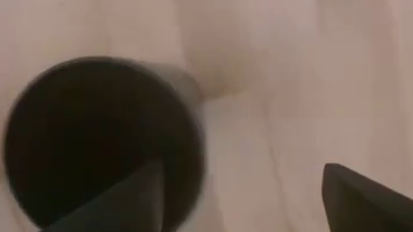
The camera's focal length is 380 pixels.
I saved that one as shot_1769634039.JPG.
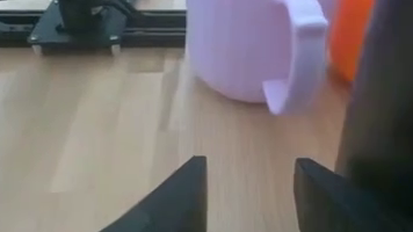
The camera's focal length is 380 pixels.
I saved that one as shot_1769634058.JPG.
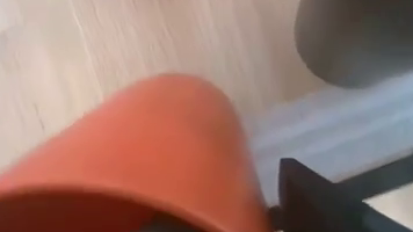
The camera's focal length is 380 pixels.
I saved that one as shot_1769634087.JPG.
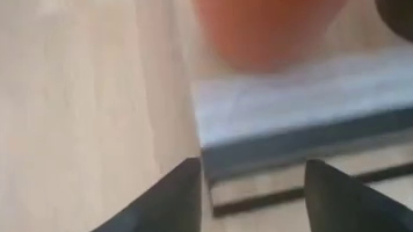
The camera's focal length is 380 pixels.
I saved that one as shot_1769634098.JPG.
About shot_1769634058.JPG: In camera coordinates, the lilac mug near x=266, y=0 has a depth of 16.4 centimeters.
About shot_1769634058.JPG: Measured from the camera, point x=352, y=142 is 9.2 centimeters away.
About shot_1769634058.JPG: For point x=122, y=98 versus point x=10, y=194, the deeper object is point x=122, y=98.
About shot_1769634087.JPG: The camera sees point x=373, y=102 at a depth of 18.3 centimeters.
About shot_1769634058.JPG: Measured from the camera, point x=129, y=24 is 54.6 centimeters away.
